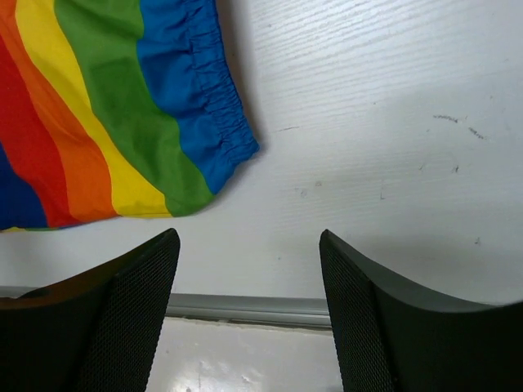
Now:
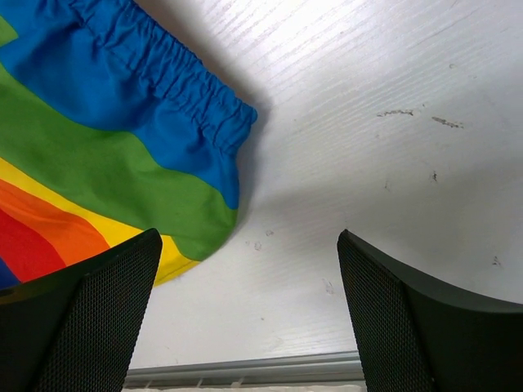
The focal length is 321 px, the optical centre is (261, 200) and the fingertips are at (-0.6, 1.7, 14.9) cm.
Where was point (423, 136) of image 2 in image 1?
[459, 139]
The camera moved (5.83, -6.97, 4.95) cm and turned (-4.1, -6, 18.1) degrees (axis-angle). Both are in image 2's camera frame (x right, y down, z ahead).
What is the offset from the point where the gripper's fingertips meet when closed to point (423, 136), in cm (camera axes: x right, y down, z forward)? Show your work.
In image 1: (459, 139)
Lens distortion: small
Without the rotation = (459, 139) rotated by (4.1, 6, -18.1) degrees = (478, 40)
Shift in y = 40 - 136 = -96 px
Pixels from centre = 40 - 200 = -160 px
Depth = (focal length * move down - pixels from centre * move ahead) / shift = (321 * (-6.97) - (-160) * 4.95) / (-96) = (-2237.37 - (-792)) / (-96) = -1445.37 / (-96) = 15.1 cm
Right of the camera = (x - centre x) * depth / focal length = (423 - 261) * 15.1 / 321 = 7.6 cm
Down from the camera = (y - centre y) * depth / focal length = (136 - 200) * 15.1 / 321 = -3.0 cm
From the fingertips = (right, down, depth) - fingertips = (7.6, -3.0, 15.1) - (-0.6, 1.7, 14.9) = (8.2, -4.7, 0.2) cm
Between the fingers? no
